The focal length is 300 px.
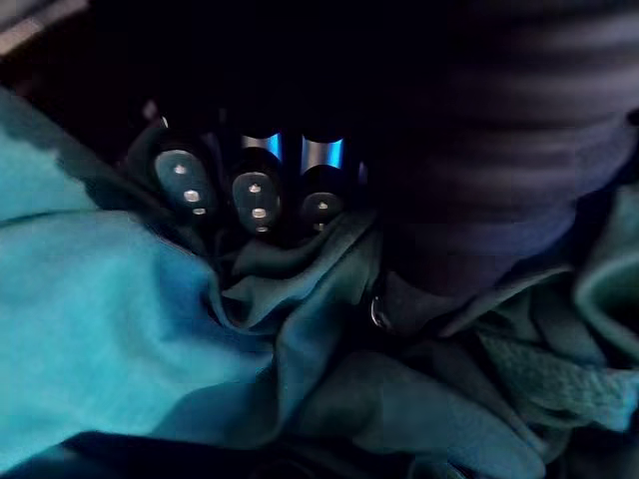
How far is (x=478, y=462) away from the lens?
0.229ft

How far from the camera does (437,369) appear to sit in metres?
0.074

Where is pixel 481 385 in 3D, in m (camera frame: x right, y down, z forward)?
(0.036, 0.032, 0.071)

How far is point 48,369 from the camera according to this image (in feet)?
0.208

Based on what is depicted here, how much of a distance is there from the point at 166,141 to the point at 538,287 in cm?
9.4

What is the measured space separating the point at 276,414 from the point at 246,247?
44mm

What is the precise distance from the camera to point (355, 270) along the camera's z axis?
3.02 inches

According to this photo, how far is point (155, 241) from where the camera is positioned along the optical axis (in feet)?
0.240

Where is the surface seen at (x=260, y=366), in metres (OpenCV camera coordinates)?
(-0.017, 0.029, 0.076)

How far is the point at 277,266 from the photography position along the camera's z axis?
0.079 meters

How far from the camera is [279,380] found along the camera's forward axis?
0.077 meters

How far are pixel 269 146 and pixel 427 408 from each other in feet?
0.244

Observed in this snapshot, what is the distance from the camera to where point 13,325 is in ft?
0.197

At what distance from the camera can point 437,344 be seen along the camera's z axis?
75 mm

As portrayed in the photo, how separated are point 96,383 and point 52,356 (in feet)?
0.035

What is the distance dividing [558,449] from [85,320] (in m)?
0.113

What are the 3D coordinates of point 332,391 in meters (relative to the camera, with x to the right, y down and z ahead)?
(0.001, 0.037, 0.078)

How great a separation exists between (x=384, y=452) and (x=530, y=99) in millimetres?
80
